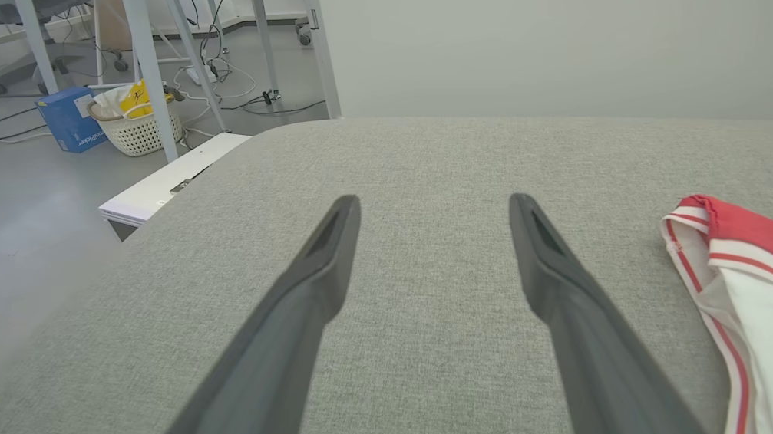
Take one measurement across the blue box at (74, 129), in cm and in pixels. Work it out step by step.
True size ≈ 22.9 cm
Opposite edges: (61, 90), (82, 151)
Apparent size = √((82 − 61)² + (151 − 90)²) = 65 px
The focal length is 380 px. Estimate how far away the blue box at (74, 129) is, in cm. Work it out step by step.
Distance from the camera = focal length × true size ÷ apparent size = 380 × 22.9 ÷ 65 = 133.9 cm
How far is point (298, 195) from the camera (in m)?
0.36
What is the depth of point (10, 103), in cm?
206.3
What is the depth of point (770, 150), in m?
0.36
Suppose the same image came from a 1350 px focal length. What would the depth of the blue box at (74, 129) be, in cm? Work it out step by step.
Distance from the camera = focal length × true size ÷ apparent size = 1350 × 22.9 ÷ 65 = 475.6 cm
